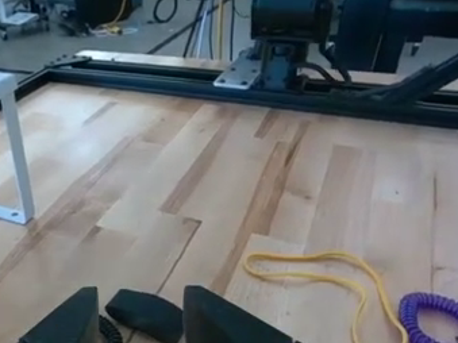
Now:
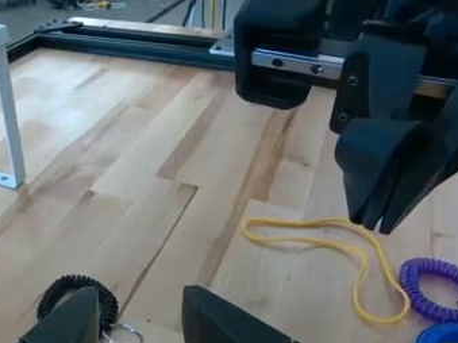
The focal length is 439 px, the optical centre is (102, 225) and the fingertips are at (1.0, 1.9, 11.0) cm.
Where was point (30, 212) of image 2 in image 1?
[38, 248]
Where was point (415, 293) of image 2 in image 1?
[413, 329]
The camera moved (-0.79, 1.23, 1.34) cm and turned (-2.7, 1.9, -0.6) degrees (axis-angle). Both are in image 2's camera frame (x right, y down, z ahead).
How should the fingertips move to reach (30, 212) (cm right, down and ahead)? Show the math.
Same point in image 1: (38, 248)
Lens distortion: small
With the camera's turn undone = (38, 248) rotated by (2.7, -1.9, 0.6) degrees = (23, 227)
Disparity in y = 227 - 212 = 15 px
Pixels from centre = 227 - 225 = 2 px
Depth = (focal length × move down - pixels from centre × move ahead) / disparity = (439 × 1.23 - 2 × 1.34) / 15 = (539.97 - 2.68) / 15 = 537.29 / 15 = 35.8 cm
Right of the camera = (x - centre x) × depth / focal length = (30 - 102) × 35.8 / 439 = -5.9 cm
Down from the camera = (y - centre y) × depth / focal length = (212 - 225) × 35.8 / 439 = -1.1 cm
From the fingertips = (right, down, depth) - fingertips = (-5.9, -1.1, 35.8) - (1.0, 1.9, 11.0) = (-6.9, -3.0, 24.8) cm
Between the fingers? no
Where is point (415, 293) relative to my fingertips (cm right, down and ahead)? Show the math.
Same point in image 1: (413, 329)
Lens distortion: small
With the camera's turn undone = (413, 329) rotated by (2.7, -1.9, 0.6) degrees = (388, 308)
Disparity in x = 388 - 415 = -27 px
Pixels from centre = 388 - 102 = 286 px
Depth = (focal length × move right - pixels from centre × move ahead) / disparity = (439 × (-0.79) - 286 × 1.34) / (-27) = (-346.81 - 383.24) / (-27) = -730.05 / (-27) = 27.0 cm
Right of the camera ≈ 19.5 cm
Down from the camera ≈ 4.2 cm
From the fingertips = (right, down, depth) - fingertips = (19.5, 4.2, 27.0) - (1.0, 1.9, 11.0) = (18.5, 2.3, 16.0) cm
Between the fingers? no
